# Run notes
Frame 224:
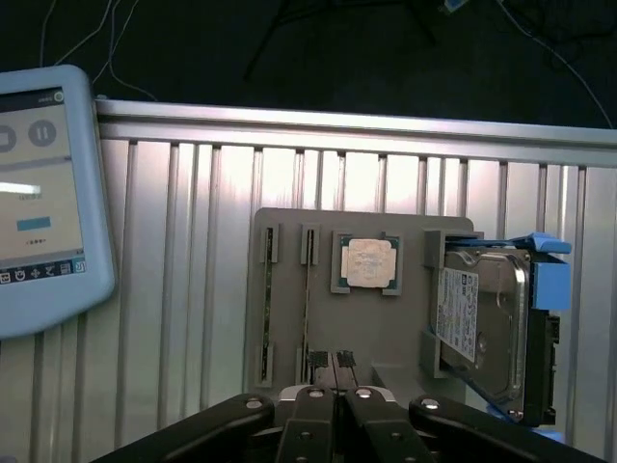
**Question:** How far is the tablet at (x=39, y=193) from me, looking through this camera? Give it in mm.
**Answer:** 326 millimetres.

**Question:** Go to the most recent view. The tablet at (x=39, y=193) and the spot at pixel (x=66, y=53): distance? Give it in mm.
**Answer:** 1154 millimetres.

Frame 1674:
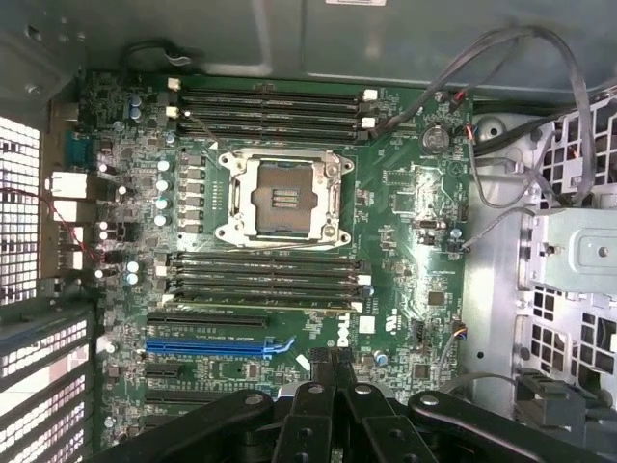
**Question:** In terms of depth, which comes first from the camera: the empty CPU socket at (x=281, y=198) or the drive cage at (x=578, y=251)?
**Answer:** The drive cage.

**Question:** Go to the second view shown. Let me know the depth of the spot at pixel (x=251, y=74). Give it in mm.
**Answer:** 290 millimetres.

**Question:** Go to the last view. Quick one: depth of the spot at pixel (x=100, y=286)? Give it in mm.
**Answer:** 291 millimetres.

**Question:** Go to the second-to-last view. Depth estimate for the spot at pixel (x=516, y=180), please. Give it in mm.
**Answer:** 368 millimetres.

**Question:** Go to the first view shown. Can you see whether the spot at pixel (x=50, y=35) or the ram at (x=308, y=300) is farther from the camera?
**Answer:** The spot at pixel (x=50, y=35).

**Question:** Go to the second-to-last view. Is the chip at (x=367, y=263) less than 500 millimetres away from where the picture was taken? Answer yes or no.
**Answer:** Yes.

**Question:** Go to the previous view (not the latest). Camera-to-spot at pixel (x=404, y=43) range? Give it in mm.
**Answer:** 1183 millimetres.

